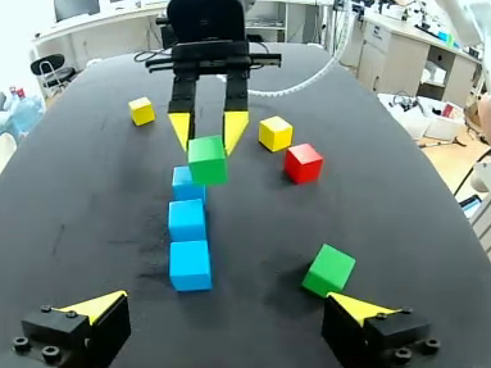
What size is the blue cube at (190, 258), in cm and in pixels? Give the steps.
Real size ≈ 4.0 cm
Opposite edges: (190, 241), (190, 290)
Apparent size = 290 − 241 = 49 px
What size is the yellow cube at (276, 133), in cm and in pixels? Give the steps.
Real size ≈ 4.2 cm
Opposite edges: (259, 133), (292, 133)
Apparent size = 292 − 259 = 33 px
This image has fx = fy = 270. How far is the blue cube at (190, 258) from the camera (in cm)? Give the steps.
Depth = focal length × real size ÷ apparent size = 270 × 4.0 ÷ 49 = 22.0 cm
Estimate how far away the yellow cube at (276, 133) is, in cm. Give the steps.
Depth = focal length × real size ÷ apparent size = 270 × 4.2 ÷ 33 = 34.4 cm
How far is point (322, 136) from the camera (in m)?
0.36
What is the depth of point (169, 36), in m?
2.06
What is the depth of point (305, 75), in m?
0.51
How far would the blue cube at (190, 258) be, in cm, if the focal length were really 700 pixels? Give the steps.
Depth = focal length × real size ÷ apparent size = 700 × 4.0 ÷ 49 = 57.1 cm
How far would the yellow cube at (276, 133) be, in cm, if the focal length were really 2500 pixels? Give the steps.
Depth = focal length × real size ÷ apparent size = 2500 × 4.2 ÷ 33 = 318.2 cm
